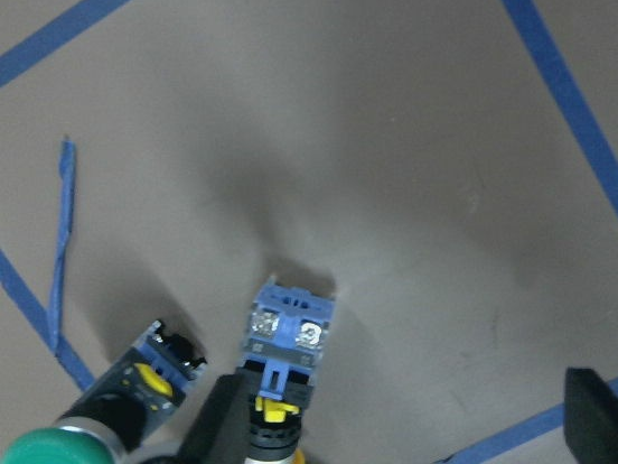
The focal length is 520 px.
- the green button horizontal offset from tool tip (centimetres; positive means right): -10.5
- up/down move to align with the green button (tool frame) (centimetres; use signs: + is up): -1.5
